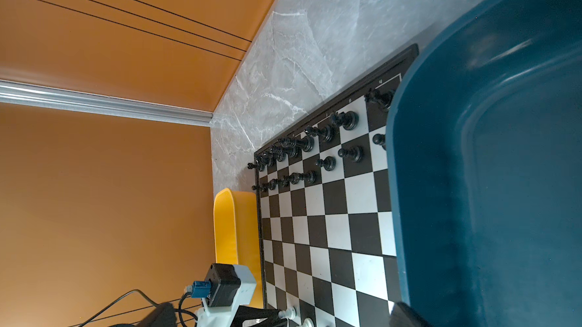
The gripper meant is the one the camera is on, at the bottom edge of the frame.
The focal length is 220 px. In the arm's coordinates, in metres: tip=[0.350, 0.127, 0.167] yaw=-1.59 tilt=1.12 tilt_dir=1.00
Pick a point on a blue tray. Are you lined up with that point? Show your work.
Blue tray: pixel (495, 124)
Spot straight below the gripper: (398, 275)
Offset right in the picture ≈ 0.030 m
Offset up in the picture ≈ 0.090 m
Picture right, in the arm's axes = (cos(yaw), sin(yaw)) = (cos(-1.59), sin(-1.59)) = (-0.019, -1.000)
Picture up, in the arm's axes = (-sin(yaw), cos(yaw)) = (1.000, -0.019)
Move = offset right × picture right + offset up × picture up = 0.030 × (-0.019, -1.000) + 0.090 × (1.000, -0.019) = (0.089, -0.032) m
New position = tip + move = (0.350, 0.127) + (0.089, -0.032) = (0.439, 0.095) m
Distance to move = √(0.089² + (-0.032)²) = 0.095 m
Lined up (within 0.02 m)? 0.095 ≥ 0.02, so no
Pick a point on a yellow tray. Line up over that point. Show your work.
Yellow tray: pixel (237, 244)
Spot straight below the gripper: (398, 275)
Offset right in the picture ≈ -0.307 m
Offset up in the picture ≈ -0.037 m (as if seen from straight overhead; perspective puts the point's pixel above the landing spot)
Picture right, in the arm's axes = (cos(yaw), sin(yaw)) = (cos(-1.59), sin(-1.59)) = (-0.019, -1.000)
Picture up, in the arm's axes = (-sin(yaw), cos(yaw)) = (1.000, -0.019)
Move = offset right × picture right + offset up × picture up = -0.307 × (-0.019, -1.000) + (-0.037) × (1.000, -0.019) = (-0.031, 0.308) m
New position = tip + move = (0.350, 0.127) + (-0.031, 0.308) = (0.319, 0.435) m
Distance to move = √((-0.031)² + 0.308²) = 0.310 m
Lined up to begin with (within 0.02 m)? 0.310 ≥ 0.02, so no
